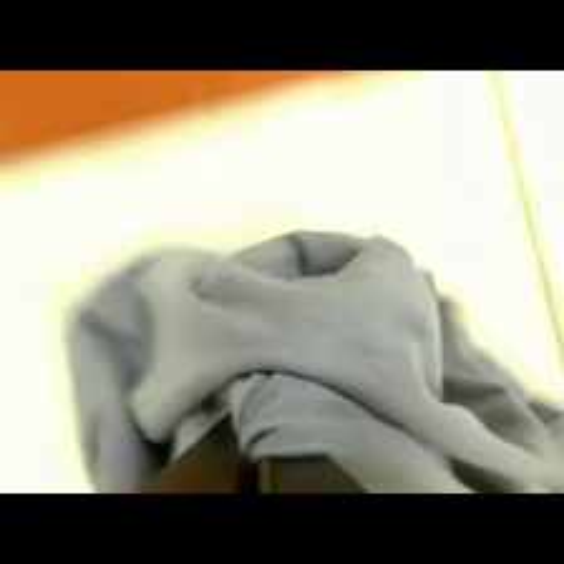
[request] Check: the surface at column 482, row 174 nearer than 200 millimetres to camera?
[reply] nope
[request] Check: the surface at column 86, row 248 nearer than 800 millimetres to camera?
[reply] yep
[request] Check: the surface at column 222, row 127 nearer than 900 millimetres to camera?
[reply] yep
[request] Check: the surface at column 23, row 207 nearer than 200 millimetres to camera?
[reply] nope
[request] Check: the surface at column 134, row 207 nearer than 190 millimetres to camera?
[reply] nope
[request] Check: the surface at column 84, row 235 nearer than 180 millimetres to camera?
[reply] nope
[request] What's the depth to the surface at column 537, row 278? No need to be exact. Reply in plain English.
[reply] I'd estimate 387 millimetres.
